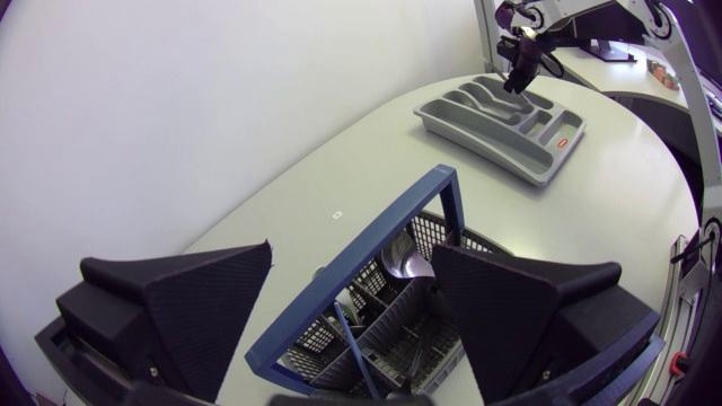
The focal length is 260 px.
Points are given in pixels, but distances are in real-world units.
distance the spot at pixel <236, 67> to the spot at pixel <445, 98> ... 52.2 cm.
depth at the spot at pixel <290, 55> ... 59.7 cm.
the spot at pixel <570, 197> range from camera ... 32.4 cm.
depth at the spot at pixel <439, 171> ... 19.0 cm.
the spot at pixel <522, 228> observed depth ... 33.1 cm.
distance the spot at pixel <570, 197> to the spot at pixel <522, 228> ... 12.3 cm.
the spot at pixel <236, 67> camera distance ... 53.1 cm.
